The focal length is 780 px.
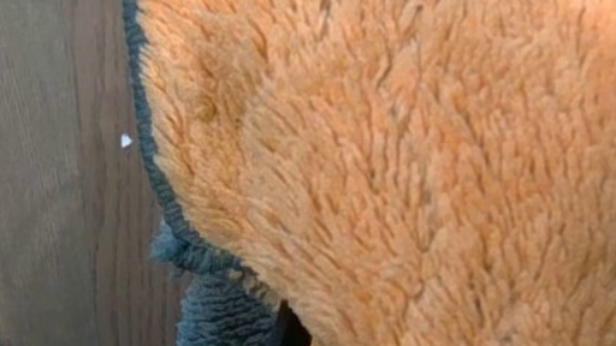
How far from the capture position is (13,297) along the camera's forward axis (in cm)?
51.3

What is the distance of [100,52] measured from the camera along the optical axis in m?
0.45

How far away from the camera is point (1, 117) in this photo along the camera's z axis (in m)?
0.47

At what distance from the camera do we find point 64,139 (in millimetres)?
473

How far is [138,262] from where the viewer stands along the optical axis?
49.1cm
